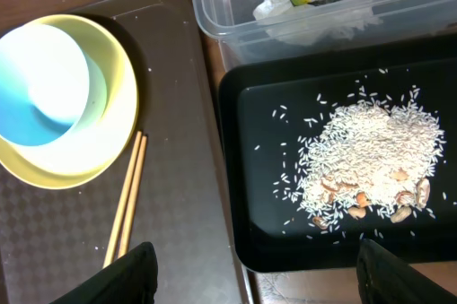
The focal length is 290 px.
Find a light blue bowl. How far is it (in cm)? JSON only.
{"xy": [33, 81], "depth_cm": 32.1}
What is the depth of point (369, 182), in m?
0.28
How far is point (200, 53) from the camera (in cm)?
30.5
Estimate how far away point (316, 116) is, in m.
0.29
